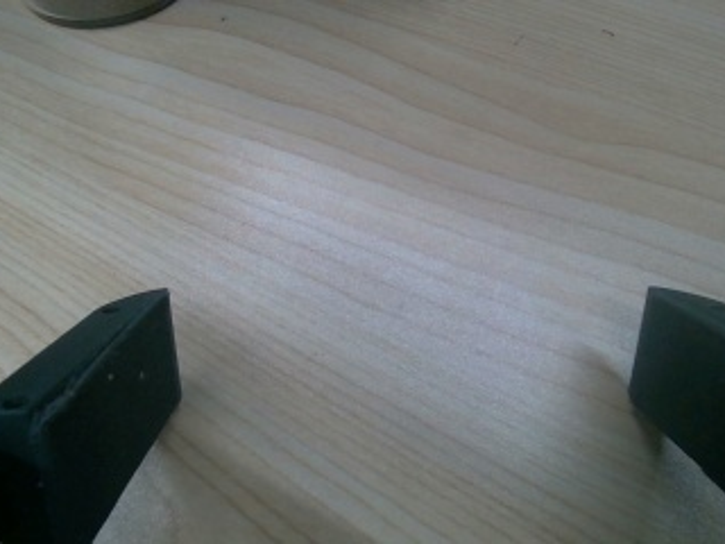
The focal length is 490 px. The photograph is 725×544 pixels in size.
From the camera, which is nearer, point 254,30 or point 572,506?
point 572,506

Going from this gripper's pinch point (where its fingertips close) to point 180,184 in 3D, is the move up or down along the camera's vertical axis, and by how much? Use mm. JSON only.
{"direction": "up", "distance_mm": 31}

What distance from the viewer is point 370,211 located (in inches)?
5.40

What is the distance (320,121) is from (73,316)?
89 mm

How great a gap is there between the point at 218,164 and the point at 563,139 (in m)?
0.103

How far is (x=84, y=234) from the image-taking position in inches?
5.19

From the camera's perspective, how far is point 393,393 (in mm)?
113

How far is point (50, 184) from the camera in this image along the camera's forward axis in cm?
13.7

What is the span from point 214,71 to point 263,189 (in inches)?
2.00

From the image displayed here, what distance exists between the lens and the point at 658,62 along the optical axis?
0.167 meters

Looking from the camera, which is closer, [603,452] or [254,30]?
[603,452]

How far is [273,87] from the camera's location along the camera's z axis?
16.0 centimetres

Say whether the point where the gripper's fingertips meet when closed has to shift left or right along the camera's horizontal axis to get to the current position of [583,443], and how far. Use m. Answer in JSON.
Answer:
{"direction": "right", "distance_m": 0.040}

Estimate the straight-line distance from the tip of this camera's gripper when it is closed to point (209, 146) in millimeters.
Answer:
75

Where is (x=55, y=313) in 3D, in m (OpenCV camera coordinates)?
(-0.076, 0.010, 0.121)

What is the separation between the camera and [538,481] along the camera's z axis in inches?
4.12

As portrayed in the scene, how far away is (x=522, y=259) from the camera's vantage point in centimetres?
13.1

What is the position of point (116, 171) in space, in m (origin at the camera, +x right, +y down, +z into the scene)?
(-0.070, -0.029, 0.139)

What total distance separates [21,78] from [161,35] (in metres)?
0.048

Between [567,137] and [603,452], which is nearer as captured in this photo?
[603,452]

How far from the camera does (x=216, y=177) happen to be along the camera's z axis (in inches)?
5.50

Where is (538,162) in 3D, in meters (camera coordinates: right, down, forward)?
(0.052, -0.033, 0.146)

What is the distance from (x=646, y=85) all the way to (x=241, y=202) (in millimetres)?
136

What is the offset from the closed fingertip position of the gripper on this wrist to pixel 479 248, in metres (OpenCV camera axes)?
(0.024, -0.013, 0.019)
